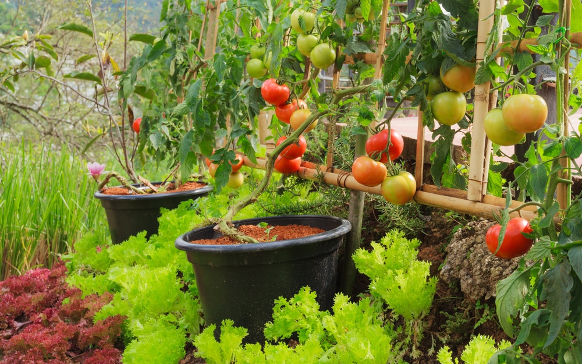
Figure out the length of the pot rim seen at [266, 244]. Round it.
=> 33 cm
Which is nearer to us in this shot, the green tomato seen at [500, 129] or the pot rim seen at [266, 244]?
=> the green tomato
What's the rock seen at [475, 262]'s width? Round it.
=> 14 cm
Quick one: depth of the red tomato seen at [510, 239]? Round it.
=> 94 cm
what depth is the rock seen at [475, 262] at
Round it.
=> 113 cm
